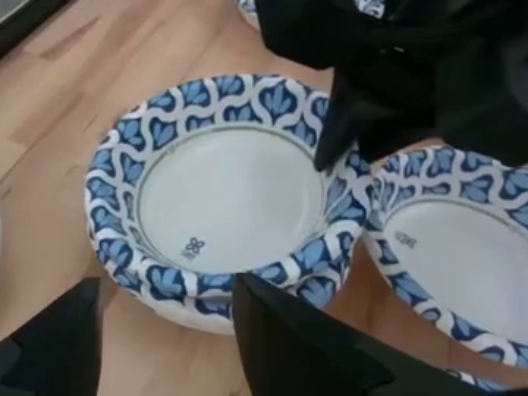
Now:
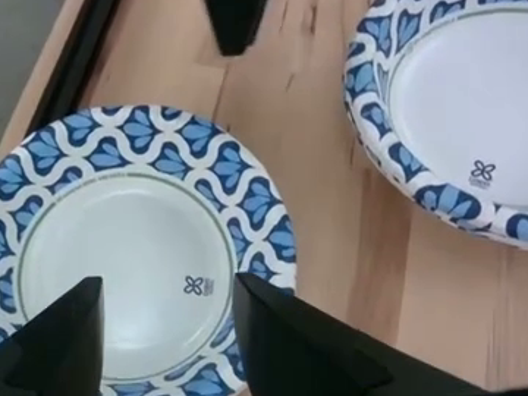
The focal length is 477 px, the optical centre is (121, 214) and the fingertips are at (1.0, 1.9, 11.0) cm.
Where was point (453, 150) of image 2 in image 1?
[179, 226]
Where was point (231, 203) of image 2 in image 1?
out of view
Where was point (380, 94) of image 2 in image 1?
[119, 174]
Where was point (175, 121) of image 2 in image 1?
out of view
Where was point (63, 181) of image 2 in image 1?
out of view
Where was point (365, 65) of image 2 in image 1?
[103, 151]
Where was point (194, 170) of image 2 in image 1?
out of view
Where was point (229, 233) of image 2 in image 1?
out of view
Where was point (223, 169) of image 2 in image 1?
out of view
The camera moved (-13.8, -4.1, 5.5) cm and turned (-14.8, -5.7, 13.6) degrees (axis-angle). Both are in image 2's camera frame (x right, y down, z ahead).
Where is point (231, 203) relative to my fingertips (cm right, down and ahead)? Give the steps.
In image 1: out of view, so can't triangulate
Depth ≈ 27.6 cm
Right of the camera = (x − centre x) × depth ÷ focal length = (231 − 121) × 27.6 ÷ 477 = 6.4 cm
Down from the camera = (y − centre y) × depth ÷ focal length = (203 − 214) × 27.6 ÷ 477 = -0.6 cm
Offset = (right, down, depth) − fingertips = (6.4, -0.6, 27.6) − (1.0, 1.9, 11.0) = (5.4, -2.5, 16.6) cm
Between the fingers? no
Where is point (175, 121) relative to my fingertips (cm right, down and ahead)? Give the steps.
In image 1: out of view, so can't triangulate
Depth ≈ 27.9 cm
Right of the camera = (x − centre x) × depth ÷ focal length = (175 − 121) × 27.9 ÷ 477 = 3.2 cm
Down from the camera = (y − centre y) × depth ÷ focal length = (121 − 214) × 27.9 ÷ 477 = -5.4 cm
Offset = (right, down, depth) − fingertips = (3.2, -5.4, 27.9) − (1.0, 1.9, 11.0) = (2.2, -7.3, 16.9) cm
Between the fingers? no
